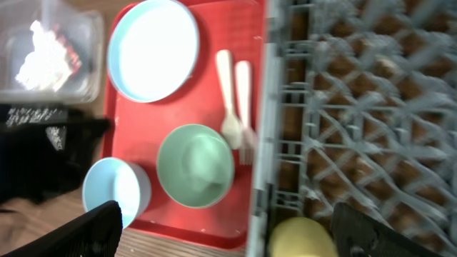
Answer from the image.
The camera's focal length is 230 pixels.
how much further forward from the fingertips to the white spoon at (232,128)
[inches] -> Around 10.0 inches forward.
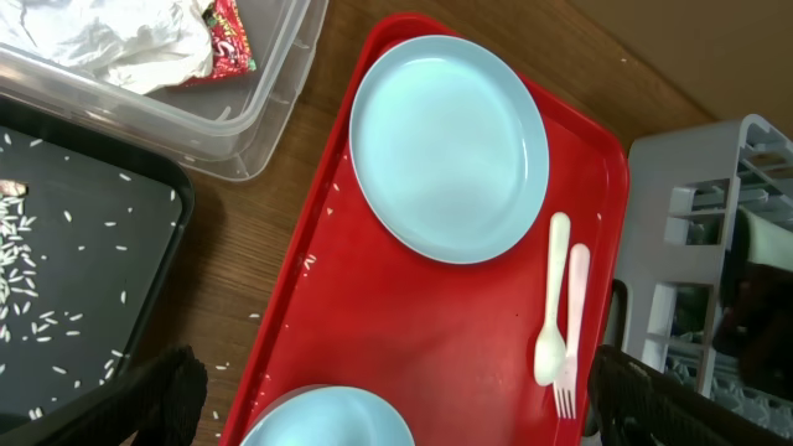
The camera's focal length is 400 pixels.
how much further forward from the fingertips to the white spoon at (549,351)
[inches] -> Around 7.9 inches forward.
